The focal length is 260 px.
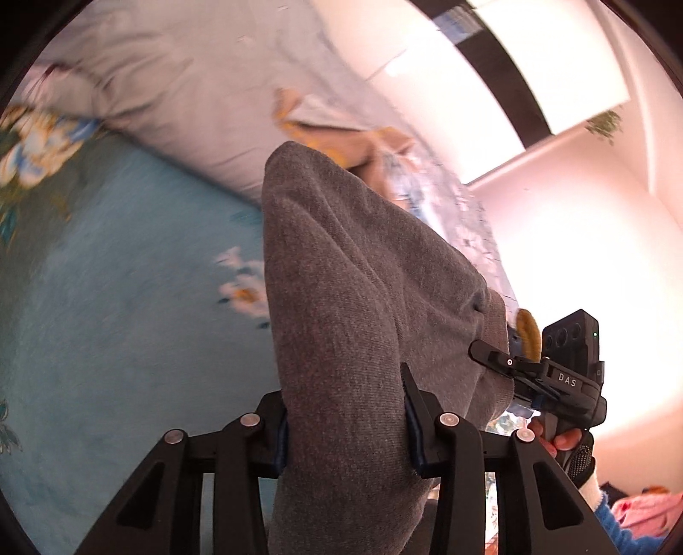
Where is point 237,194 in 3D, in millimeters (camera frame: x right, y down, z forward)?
(-149, -142, 319)

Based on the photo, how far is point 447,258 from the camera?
6.82 inches

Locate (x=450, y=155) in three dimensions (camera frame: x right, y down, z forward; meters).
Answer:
(0.731, -0.996, 1.526)

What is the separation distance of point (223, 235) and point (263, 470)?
0.929 ft

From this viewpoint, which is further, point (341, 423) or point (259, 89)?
point (259, 89)

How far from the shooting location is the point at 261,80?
0.402 meters

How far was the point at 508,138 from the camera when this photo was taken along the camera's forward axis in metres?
1.352

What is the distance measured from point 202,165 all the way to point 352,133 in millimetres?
265

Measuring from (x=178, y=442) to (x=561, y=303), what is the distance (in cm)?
257.7

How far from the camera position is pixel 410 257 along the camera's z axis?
0.159 meters

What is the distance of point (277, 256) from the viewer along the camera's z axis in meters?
0.097

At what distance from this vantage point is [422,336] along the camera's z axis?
156mm

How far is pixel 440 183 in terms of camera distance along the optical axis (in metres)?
0.986

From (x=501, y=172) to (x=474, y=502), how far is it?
149.44 inches

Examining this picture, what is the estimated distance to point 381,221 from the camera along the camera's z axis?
14.8 centimetres

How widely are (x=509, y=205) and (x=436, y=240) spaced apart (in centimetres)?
323.3

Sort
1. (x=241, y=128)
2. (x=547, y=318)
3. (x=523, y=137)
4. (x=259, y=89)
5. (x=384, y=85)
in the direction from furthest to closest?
(x=547, y=318) → (x=523, y=137) → (x=384, y=85) → (x=259, y=89) → (x=241, y=128)

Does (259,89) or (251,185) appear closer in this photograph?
(251,185)

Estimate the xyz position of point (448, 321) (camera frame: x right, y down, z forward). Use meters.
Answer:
(0.075, 0.017, 0.180)

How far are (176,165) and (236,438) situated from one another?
35.7 centimetres

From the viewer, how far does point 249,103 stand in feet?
1.045

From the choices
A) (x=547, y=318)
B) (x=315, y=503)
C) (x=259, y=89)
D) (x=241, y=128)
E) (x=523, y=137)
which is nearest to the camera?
(x=315, y=503)

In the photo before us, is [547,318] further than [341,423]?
Yes
